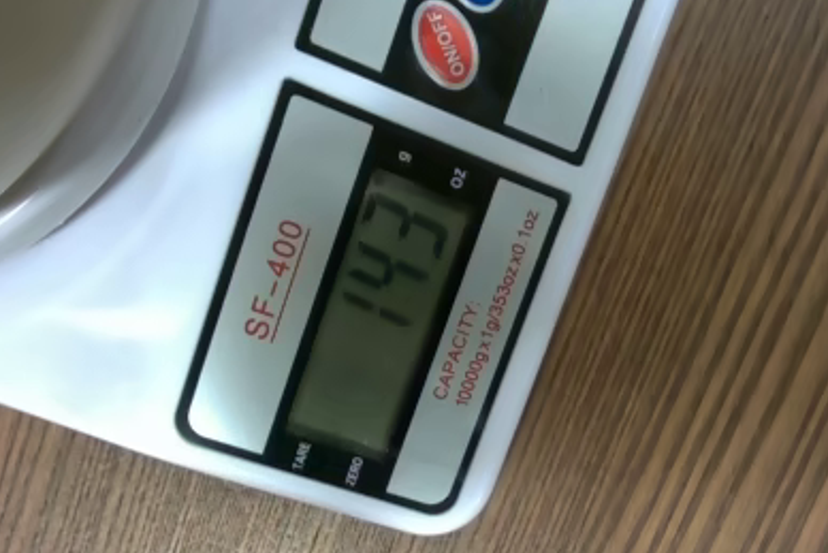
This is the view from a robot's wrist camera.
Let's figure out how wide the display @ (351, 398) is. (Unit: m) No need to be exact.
~0.02 m
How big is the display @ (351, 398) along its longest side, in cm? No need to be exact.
~5 cm
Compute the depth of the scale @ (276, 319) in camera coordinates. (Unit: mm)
~127 mm
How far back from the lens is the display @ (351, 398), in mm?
~132 mm
